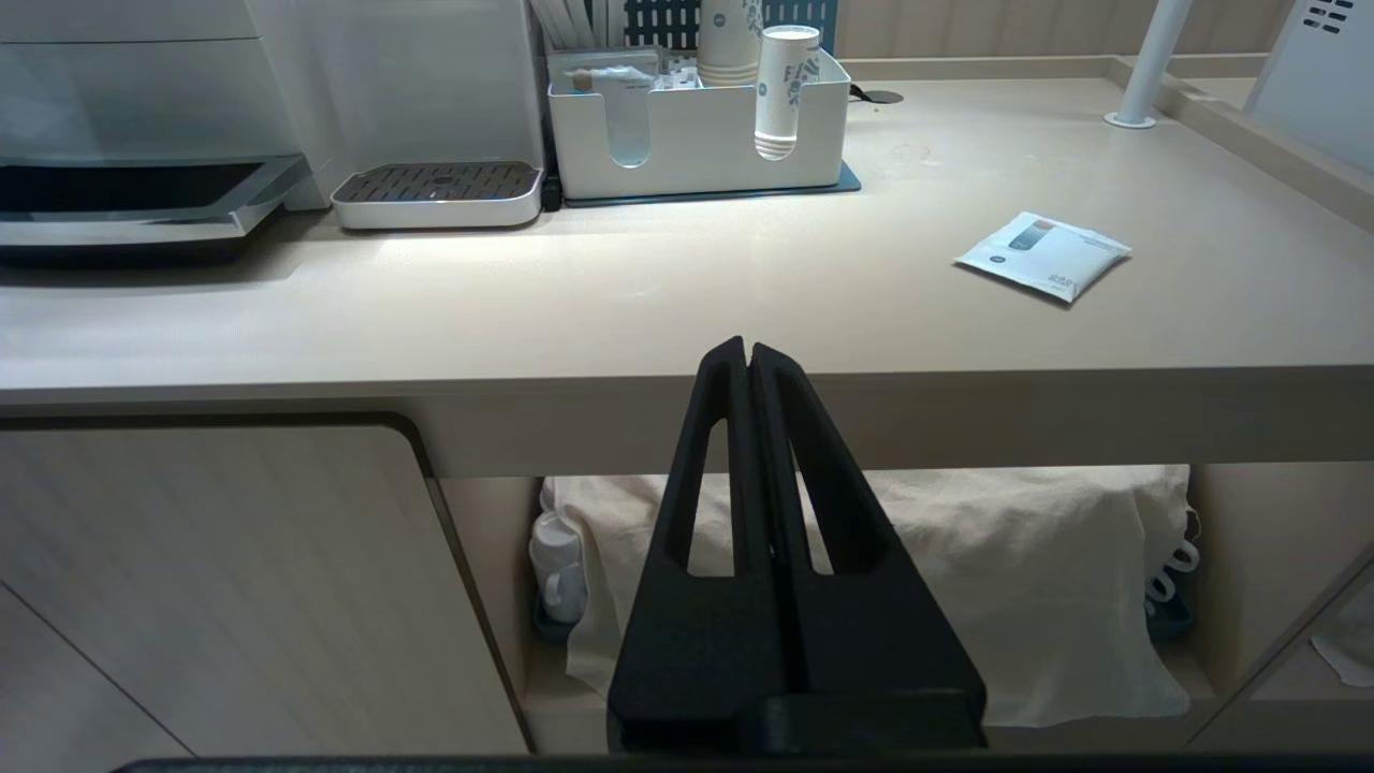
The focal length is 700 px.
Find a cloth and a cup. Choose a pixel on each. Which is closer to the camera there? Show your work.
Cloth: pixel (1042, 543), depth ~ 76.7 cm
Cup: pixel (736, 55), depth ~ 66.8 cm
Comparison: 66.8 < 76.7
Closer: cup
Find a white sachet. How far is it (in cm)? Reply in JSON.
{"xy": [1042, 253], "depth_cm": 58.4}
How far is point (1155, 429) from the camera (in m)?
0.508
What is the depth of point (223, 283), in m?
0.585
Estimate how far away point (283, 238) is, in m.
0.645
